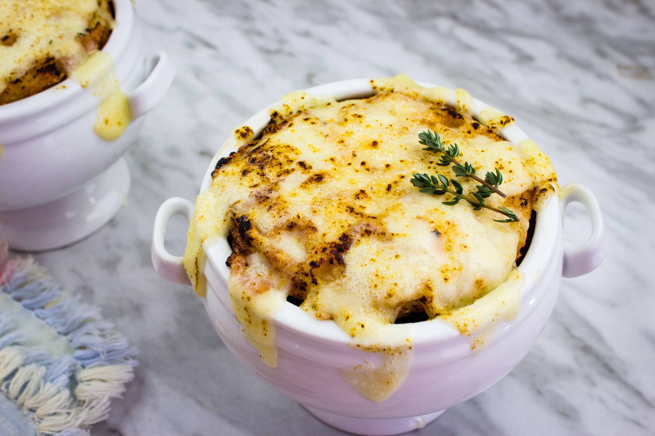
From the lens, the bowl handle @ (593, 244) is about 30.7 cm away.
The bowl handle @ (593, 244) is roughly 1.3 cm across.
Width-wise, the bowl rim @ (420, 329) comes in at 11.1 cm.
